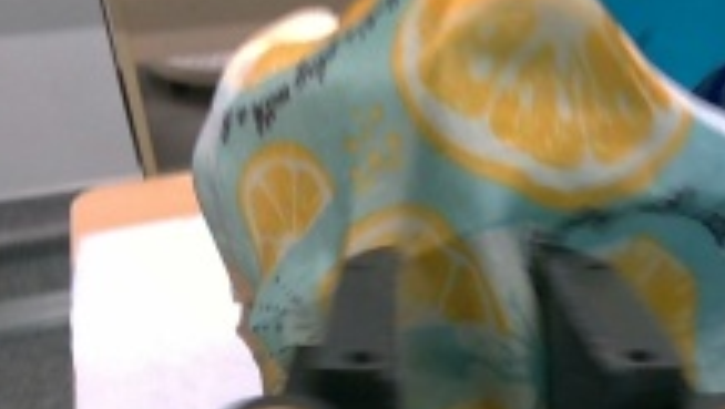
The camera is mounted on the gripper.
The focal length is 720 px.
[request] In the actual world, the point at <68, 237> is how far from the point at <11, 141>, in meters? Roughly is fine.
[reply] about 0.22 m
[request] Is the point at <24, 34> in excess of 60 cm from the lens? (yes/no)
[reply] yes
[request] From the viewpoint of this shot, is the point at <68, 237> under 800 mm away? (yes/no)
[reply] no
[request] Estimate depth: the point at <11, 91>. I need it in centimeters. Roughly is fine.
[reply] about 142 cm
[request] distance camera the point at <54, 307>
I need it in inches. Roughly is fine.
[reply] about 53 in
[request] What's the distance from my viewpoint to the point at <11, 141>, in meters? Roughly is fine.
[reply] about 1.47 m
